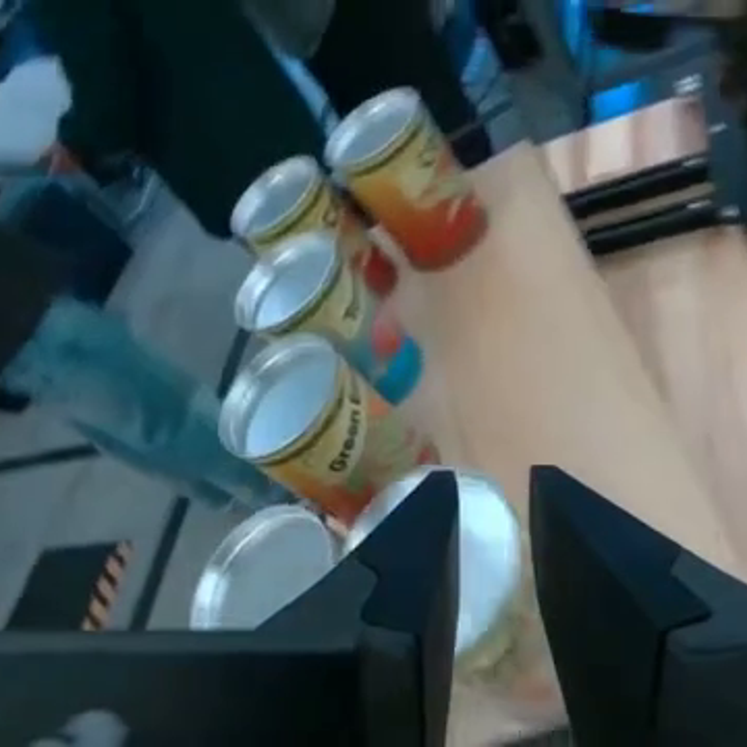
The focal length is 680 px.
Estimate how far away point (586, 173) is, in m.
0.62
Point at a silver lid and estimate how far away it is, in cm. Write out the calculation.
Position in the image: (293, 272)
Edges: (241, 326), (331, 237)
Size in pixels = √((331 - 241)² + (326 - 237)²) = 127 px
True size ≈ 6.8 cm
Distance from the camera = focal length × true size / size in pixels = 680 × 6.8 / 127 = 36.4 cm
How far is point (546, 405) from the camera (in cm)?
34.1
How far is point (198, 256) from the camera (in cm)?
277.6
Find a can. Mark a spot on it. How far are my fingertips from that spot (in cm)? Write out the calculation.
Where the fingertips would meet: at (490, 497), depth ≈ 11.0 cm
Can: at (391, 158), depth ≈ 38.4 cm
Ahead = object depth - fingertip depth = 38.4 - 11.0 = 27.4 cm
Right of the fingertips ≈ -3.1 cm
Down from the fingertips ≈ -14.6 cm
Total distance = √(ahead² + right² + down²) = √(27.4² + (-3.1)² + (-14.6)²) = 31.2 cm
